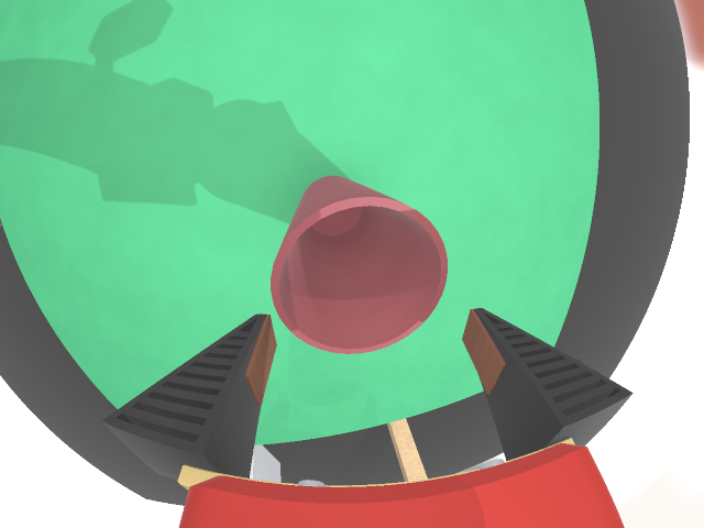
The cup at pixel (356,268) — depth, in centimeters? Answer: 16.1 centimeters
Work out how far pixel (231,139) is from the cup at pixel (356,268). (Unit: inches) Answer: 4.7 inches
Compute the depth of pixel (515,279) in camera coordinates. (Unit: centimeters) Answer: 25.9 centimeters
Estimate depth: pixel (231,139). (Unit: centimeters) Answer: 15.9 centimeters
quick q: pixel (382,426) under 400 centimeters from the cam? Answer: Yes
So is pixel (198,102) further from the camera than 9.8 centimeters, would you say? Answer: Yes
